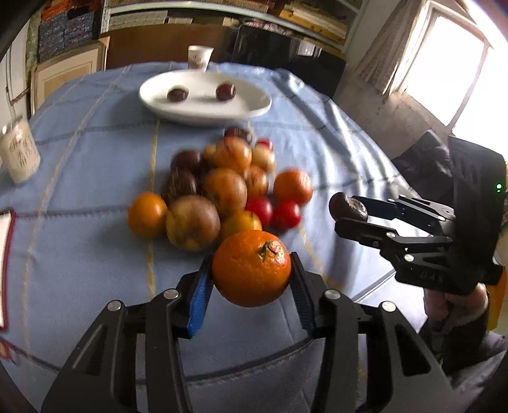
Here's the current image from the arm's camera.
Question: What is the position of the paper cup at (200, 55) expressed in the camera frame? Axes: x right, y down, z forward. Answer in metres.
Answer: (-0.139, -0.420, 0.396)

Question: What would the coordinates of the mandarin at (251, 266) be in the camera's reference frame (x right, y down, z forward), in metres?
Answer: (0.000, 0.027, 0.092)

